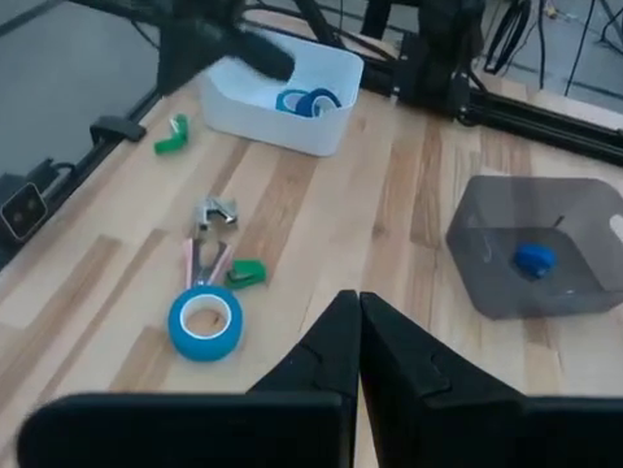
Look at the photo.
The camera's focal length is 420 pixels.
I want to know how far the spot at (588, 315) is from the camera.

46.2 centimeters

Say how much deeper the spot at (273, 85) sits than the spot at (345, 300).

51.9 centimeters

What's the length of the vector from the spot at (535, 53) to the spot at (7, 341)?

355.6 centimeters

How far away does the spot at (7, 341) sit from the point where this was shot?

34.5 centimeters

Checking: how far is the spot at (535, 53) from my camera right now?

302.7 centimeters

What's the camera's distance to the spot at (245, 122)?

53.7 centimeters

Estimate the distance from the camera to the spot at (440, 217).

52.1 centimeters

Measure the straight-line distance from the spot at (440, 217) to the spot at (345, 300).

45.2 centimeters

